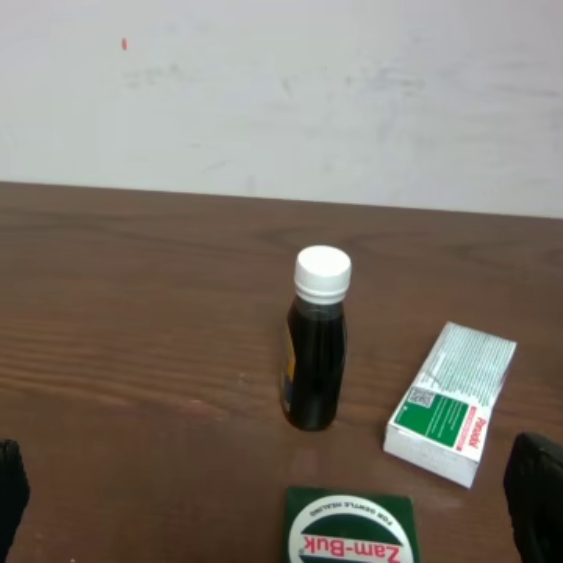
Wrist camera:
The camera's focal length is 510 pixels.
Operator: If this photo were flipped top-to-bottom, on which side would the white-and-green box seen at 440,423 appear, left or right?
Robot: right
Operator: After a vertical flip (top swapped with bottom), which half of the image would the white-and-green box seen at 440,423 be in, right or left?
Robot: right
